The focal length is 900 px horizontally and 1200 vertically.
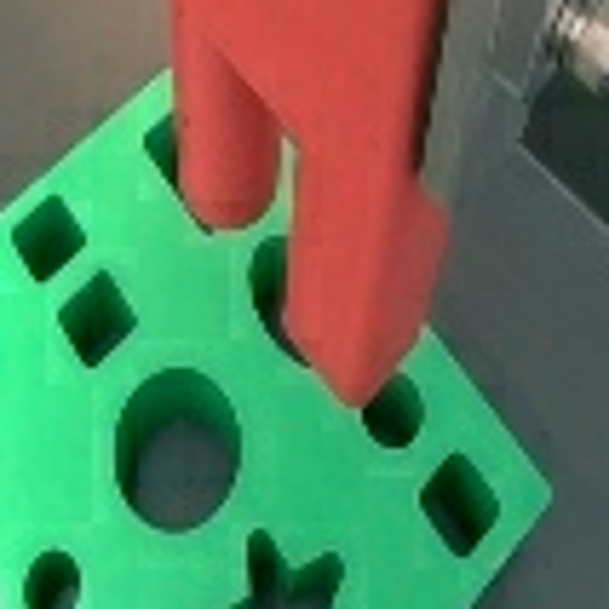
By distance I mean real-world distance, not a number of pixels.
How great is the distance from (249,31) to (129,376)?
0.255 metres

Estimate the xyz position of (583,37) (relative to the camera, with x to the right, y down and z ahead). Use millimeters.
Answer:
(33, -24, 107)

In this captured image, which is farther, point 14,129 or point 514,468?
point 14,129

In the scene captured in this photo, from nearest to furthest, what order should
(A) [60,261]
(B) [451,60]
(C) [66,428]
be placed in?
(B) [451,60], (C) [66,428], (A) [60,261]

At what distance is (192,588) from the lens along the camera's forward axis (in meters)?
0.361

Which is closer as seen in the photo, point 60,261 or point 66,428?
point 66,428

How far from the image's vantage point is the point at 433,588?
1.205 feet

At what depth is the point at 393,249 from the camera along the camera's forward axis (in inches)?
5.99

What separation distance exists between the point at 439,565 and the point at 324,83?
10.24 inches

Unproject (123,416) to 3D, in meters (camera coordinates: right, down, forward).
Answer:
(-0.077, 0.035, 0.384)

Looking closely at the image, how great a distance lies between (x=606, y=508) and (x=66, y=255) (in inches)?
10.74

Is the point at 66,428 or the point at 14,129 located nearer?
the point at 66,428

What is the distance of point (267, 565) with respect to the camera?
0.401 m

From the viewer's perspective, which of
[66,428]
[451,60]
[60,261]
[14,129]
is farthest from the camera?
[14,129]

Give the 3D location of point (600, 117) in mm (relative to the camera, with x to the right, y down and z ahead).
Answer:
(149, -71, 454)

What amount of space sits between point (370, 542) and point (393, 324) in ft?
0.689

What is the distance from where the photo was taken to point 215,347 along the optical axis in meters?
0.393

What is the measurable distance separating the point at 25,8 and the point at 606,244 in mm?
336

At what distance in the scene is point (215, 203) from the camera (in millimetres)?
191

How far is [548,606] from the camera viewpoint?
418mm

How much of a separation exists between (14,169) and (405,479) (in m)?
0.240

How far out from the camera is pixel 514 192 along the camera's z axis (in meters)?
0.483

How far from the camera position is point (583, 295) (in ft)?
1.530
